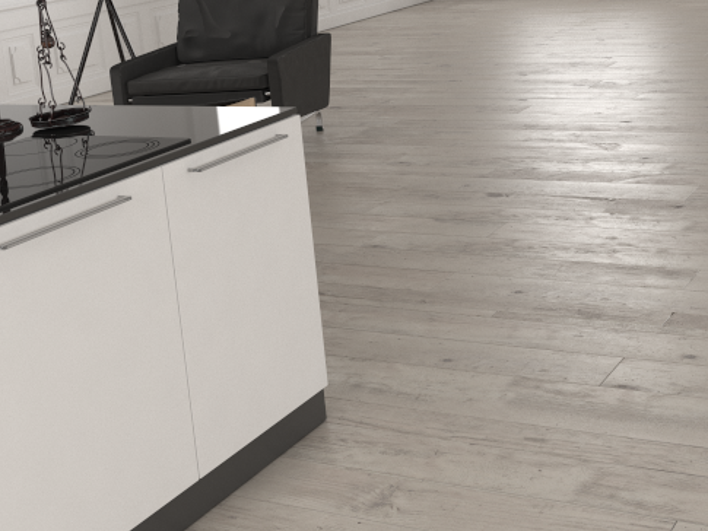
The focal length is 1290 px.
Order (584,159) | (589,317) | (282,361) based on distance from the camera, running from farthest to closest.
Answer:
(584,159) → (589,317) → (282,361)

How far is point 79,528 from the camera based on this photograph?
9.42 feet

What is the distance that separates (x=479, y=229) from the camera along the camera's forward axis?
17.5ft

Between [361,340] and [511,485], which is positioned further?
[361,340]

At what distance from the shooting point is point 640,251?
484 cm

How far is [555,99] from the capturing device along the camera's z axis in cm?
791

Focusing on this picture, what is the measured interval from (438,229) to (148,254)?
2566 mm

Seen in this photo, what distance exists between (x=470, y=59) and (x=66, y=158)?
23.4ft

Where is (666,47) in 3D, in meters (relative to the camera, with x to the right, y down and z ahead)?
(2.35, -1.62, 9.49)

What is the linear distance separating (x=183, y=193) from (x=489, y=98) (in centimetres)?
534

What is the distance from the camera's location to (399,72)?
9582 millimetres

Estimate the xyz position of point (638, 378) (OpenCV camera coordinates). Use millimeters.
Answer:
(812, 320, 3731)

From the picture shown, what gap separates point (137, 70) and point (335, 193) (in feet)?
5.30

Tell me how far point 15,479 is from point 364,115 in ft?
18.2

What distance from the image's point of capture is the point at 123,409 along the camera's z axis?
295cm

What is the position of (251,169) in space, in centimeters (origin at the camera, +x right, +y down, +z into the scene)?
(-26, -24, 329)

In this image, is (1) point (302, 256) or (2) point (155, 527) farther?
(1) point (302, 256)

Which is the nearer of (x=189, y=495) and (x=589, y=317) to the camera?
(x=189, y=495)

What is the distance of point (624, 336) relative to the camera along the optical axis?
4.05 meters

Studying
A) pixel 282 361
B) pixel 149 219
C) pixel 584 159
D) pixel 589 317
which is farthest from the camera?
pixel 584 159

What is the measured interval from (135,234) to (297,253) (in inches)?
25.7

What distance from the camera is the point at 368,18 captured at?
13.3 meters

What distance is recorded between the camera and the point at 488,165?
21.0 feet
